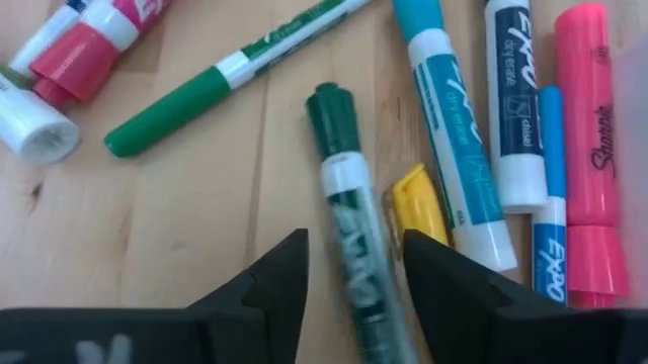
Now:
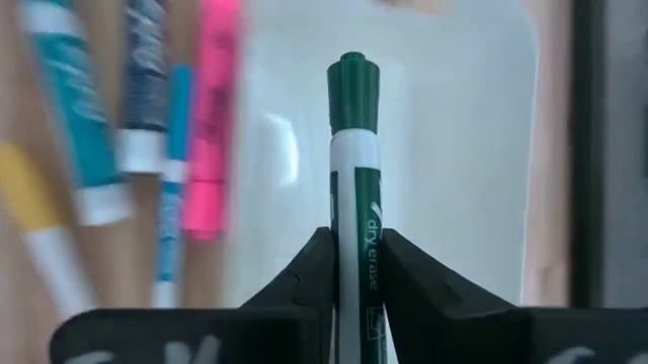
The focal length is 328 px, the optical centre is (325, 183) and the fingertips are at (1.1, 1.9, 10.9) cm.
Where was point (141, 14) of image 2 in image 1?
[521, 33]
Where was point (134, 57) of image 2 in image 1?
[522, 75]
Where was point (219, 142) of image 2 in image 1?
[611, 168]
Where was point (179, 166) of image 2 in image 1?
[559, 204]
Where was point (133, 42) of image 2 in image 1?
[521, 61]
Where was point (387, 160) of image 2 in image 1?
out of view
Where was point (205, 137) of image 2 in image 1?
[586, 166]
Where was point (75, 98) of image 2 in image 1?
[470, 120]
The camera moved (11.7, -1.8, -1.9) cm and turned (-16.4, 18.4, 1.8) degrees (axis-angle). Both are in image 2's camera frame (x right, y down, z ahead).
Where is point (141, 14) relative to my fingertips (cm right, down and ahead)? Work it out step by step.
In image 1: (521, 33)
Lens distortion: small
Corrected for the turn = (521, 33) rotated by (16.4, -18.4, -1.8) degrees = (413, -75)
Disparity in x = 413 - 141 = 272 px
Pixels from centre = 413 - 325 = 88 px
Depth = (focal length × move right - pixels from centre × move ahead) / disparity = (328 × 11.7 - 88 × (-1.9)) / 272 = (3837.6 - (-167.2)) / 272 = 4004.8 / 272 = 14.7 cm
Right of the camera = (x - centre x) × depth / focal length = (141 - 325) × 14.7 / 328 = -8.2 cm
Down from the camera = (y - centre y) × depth / focal length = (14 - 183) × 14.7 / 328 = -7.6 cm
Offset = (right, down, depth) - fingertips = (-8.2, -7.6, 14.7) - (1.1, 1.9, 10.9) = (-9.3, -9.5, 3.8) cm
Between the fingers? no
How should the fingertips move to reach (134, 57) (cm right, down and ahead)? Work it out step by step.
In image 1: (522, 75)
Lens distortion: small
Corrected for the turn = (522, 75) rotated by (16.4, -18.4, -1.8) degrees = (410, -25)
Disparity in x = 410 - 134 = 276 px
Pixels from centre = 410 - 325 = 85 px
Depth = (focal length × move right - pixels from centre × move ahead) / disparity = (328 × 11.7 - 85 × (-1.9)) / 276 = (3837.6 - (-161.5)) / 276 = 3999.1 / 276 = 14.5 cm
Right of the camera = (x - centre x) × depth / focal length = (134 - 325) × 14.5 / 328 = -8.4 cm
Down from the camera = (y - centre y) × depth / focal length = (57 - 183) × 14.5 / 328 = -5.6 cm
Offset = (right, down, depth) - fingertips = (-8.4, -5.6, 14.5) - (1.1, 1.9, 10.9) = (-9.5, -7.5, 3.6) cm
Between the fingers? no
